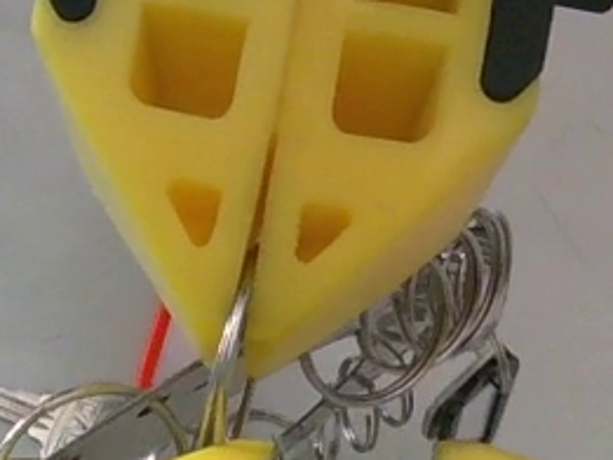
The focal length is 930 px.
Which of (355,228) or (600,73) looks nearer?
(355,228)

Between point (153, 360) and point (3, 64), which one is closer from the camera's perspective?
point (153, 360)

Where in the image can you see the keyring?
(414, 320)

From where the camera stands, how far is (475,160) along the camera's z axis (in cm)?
9.1

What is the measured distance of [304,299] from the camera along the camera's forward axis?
0.295 ft

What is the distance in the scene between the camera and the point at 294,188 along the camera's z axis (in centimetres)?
9.0

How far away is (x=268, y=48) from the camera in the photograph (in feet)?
0.29

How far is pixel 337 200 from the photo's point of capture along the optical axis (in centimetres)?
9.0

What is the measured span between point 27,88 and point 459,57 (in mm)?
234

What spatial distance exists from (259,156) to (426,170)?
0.054ft

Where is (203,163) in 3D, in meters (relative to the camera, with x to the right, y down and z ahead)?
(-0.010, -0.007, 0.089)

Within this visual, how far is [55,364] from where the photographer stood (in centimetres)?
24.6

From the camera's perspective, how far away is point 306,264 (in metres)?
0.09

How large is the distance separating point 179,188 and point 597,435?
0.690 ft

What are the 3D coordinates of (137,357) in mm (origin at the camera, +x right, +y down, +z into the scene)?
(-45, 34, 252)

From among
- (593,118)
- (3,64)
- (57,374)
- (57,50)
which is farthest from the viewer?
(593,118)

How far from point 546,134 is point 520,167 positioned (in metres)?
0.02

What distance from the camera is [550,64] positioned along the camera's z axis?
357mm
